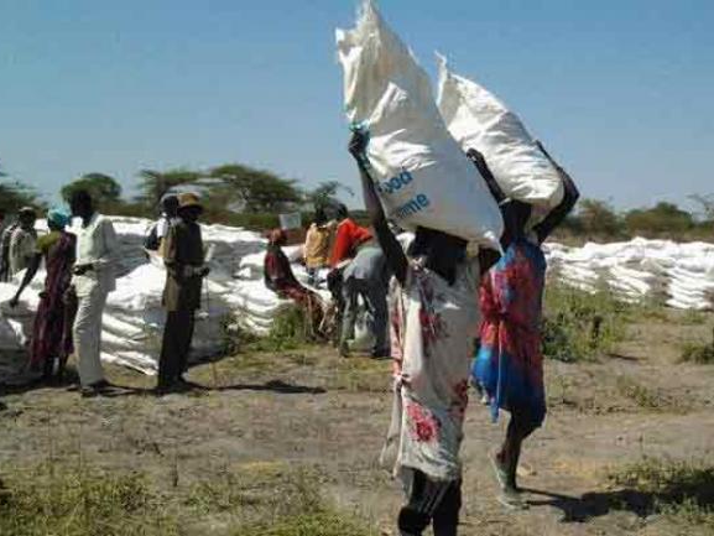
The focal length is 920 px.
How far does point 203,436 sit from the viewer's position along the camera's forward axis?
5.45 m

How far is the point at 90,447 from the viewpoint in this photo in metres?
5.05

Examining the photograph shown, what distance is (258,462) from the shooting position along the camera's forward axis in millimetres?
4822

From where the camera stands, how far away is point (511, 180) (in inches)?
152

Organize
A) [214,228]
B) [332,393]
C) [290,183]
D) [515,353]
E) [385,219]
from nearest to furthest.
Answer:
[385,219] → [515,353] → [332,393] → [214,228] → [290,183]

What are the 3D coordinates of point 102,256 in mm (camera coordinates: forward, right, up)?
(6592, -1835, 80)

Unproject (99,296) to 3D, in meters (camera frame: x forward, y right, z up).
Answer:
(6.64, -1.87, -0.21)

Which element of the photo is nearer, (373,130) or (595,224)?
(373,130)

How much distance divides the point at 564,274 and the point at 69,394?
9.29m

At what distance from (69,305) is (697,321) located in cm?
801

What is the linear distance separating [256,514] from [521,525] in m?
1.10

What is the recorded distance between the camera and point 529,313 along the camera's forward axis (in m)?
3.96

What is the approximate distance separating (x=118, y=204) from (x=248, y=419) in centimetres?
2378

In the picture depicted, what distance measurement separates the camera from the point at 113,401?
6346mm

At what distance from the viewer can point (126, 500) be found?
3.79m

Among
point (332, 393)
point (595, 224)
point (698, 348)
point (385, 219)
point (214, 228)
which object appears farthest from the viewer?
point (595, 224)

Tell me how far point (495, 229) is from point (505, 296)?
33.8 inches

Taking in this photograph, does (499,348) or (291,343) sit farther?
(291,343)

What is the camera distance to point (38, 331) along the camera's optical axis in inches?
272

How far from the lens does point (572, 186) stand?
13.2 feet

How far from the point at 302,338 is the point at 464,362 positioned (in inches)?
226

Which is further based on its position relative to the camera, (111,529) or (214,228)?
(214,228)

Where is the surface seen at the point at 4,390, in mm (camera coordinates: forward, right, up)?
(6757, -2603, -904)
